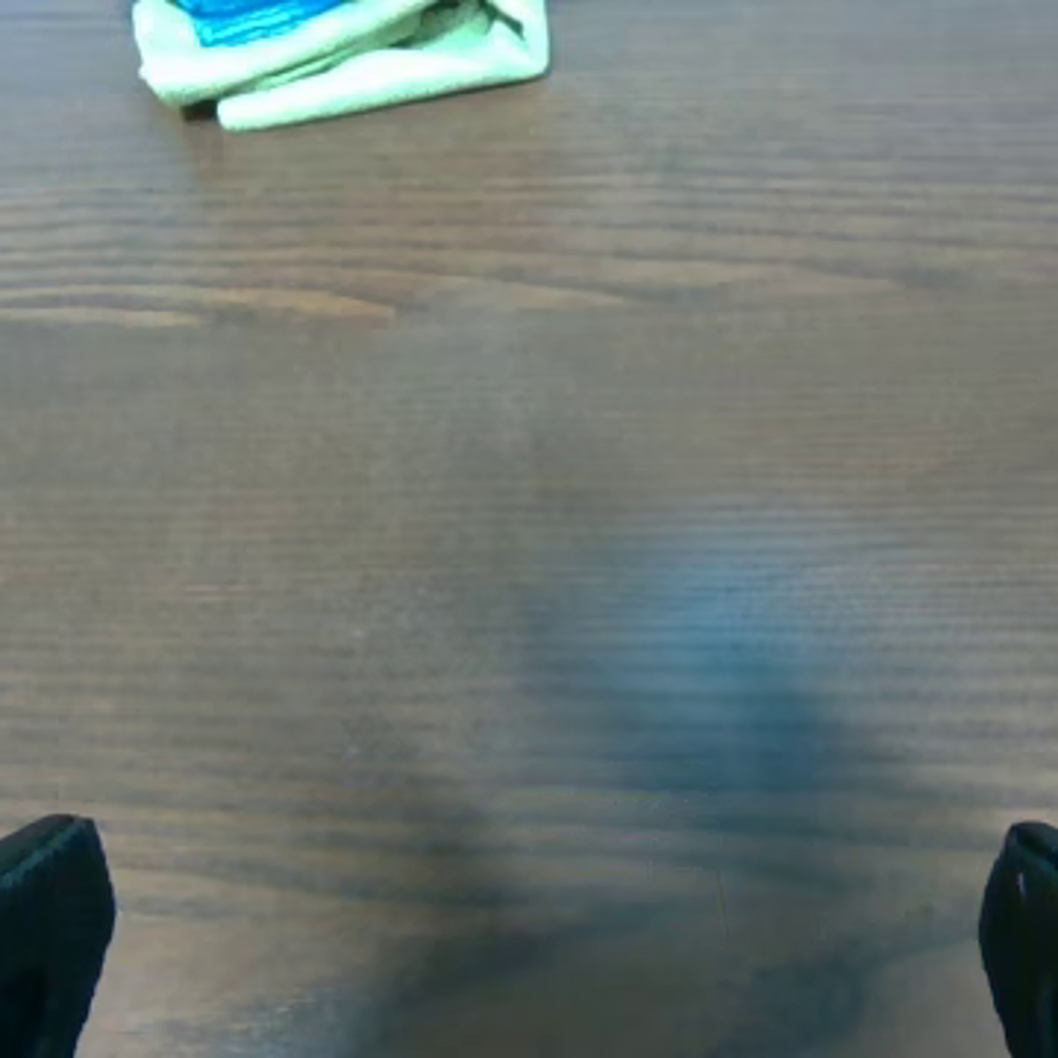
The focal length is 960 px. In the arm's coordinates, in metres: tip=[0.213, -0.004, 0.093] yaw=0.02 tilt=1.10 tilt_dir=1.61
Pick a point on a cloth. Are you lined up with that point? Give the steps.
Cloth: pixel (304, 60)
Going straight down, the gripper lands at: (544, 1046)
Gap right in the picture: about -0.089 m
Gap up in the picture: about 0.319 m
Picture right, in the arm's axes = (cos(yaw), sin(yaw)) = (cos(0.02), sin(0.02)) = (1.000, 0.020)
Picture up, in the arm's axes = (-sin(yaw), cos(yaw)) = (-0.020, 1.000)
Move = gap right * picture right + gap up * picture up = -0.089 * (1.000, 0.020) + 0.319 * (-0.020, 1.000) = (-0.095, 0.317) m
Goal = tip + move = (0.213, -0.004) + (-0.095, 0.317) = (0.118, 0.313) m
Distance to move = sqrt((-0.095)^2 + 0.317^2) = 0.331 m
Lined up (within 0.02 m)? 0.331 >= 0.02, so no
